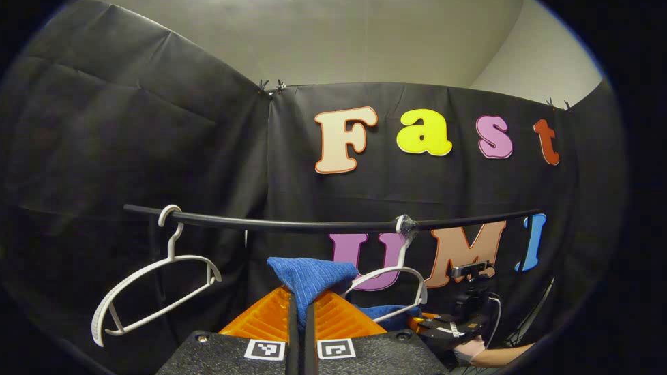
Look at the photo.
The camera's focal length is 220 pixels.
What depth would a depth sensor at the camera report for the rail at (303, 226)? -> about 27.8 centimetres
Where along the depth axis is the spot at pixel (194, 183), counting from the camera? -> about 58.5 centimetres
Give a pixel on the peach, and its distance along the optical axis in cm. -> can't see any peach
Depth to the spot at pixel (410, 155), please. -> about 80.0 centimetres
